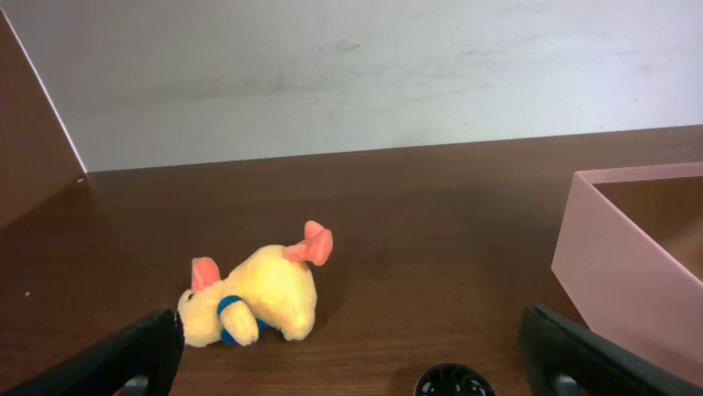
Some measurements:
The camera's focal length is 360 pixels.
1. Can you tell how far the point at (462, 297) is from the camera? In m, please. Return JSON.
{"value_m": 0.32}
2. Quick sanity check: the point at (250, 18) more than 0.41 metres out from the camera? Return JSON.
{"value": true}
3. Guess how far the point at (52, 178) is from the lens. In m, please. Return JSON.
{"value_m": 0.60}
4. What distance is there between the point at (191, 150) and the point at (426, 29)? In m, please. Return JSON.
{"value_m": 0.44}
